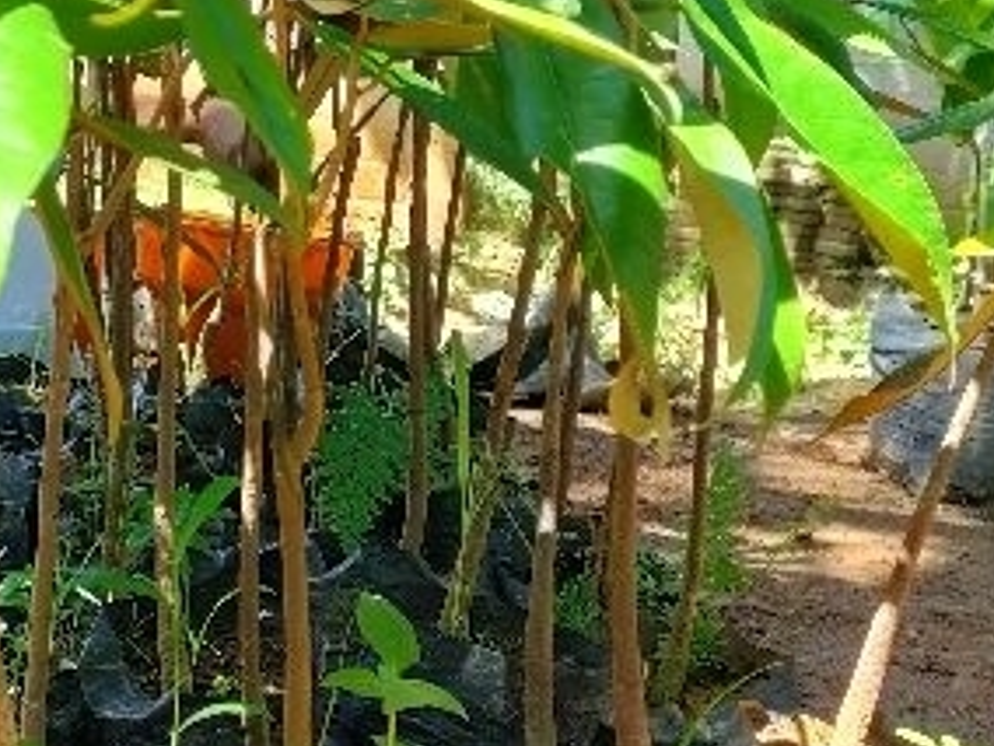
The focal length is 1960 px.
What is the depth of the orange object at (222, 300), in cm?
208.0
